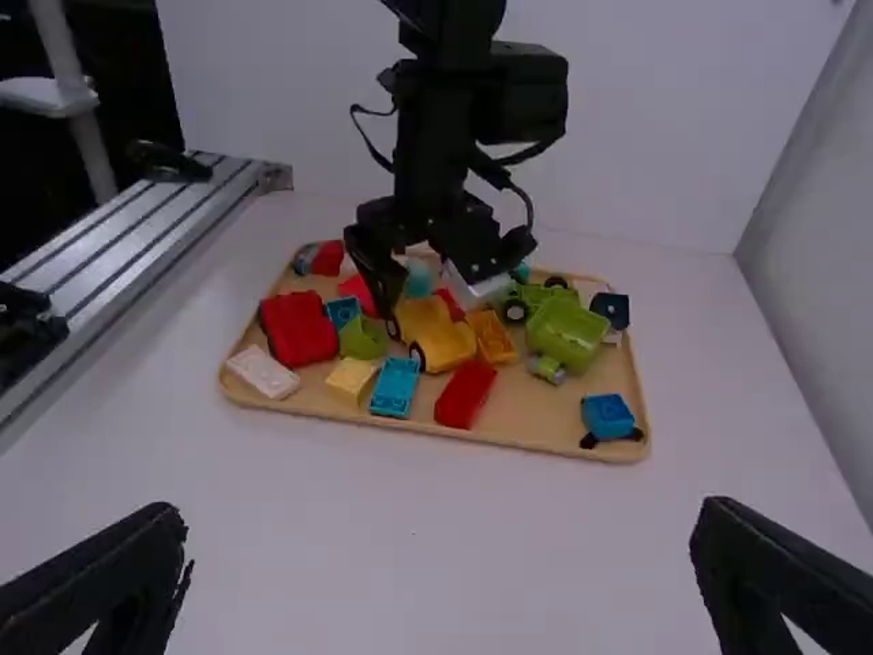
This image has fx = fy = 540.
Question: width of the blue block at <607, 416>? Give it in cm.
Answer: 4 centimeters

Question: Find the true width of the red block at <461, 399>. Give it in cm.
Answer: 4 centimeters

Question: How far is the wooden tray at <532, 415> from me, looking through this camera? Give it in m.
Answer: 0.47 meters

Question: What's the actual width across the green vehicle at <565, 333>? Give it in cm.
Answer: 7 centimeters

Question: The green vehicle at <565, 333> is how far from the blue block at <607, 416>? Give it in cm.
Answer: 10 centimeters

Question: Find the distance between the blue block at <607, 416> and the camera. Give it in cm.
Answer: 44 centimeters

